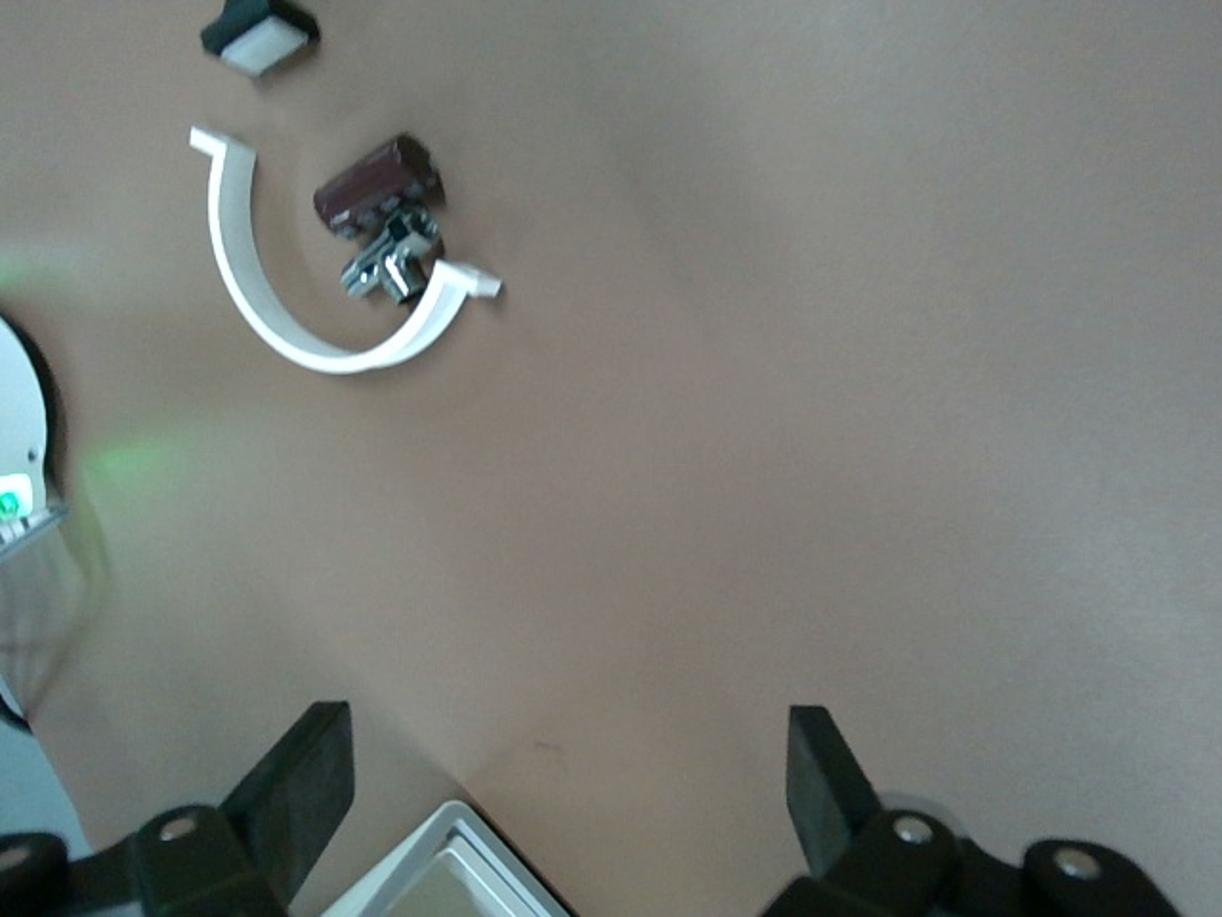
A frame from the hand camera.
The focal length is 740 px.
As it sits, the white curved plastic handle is 2.6 cm tall.
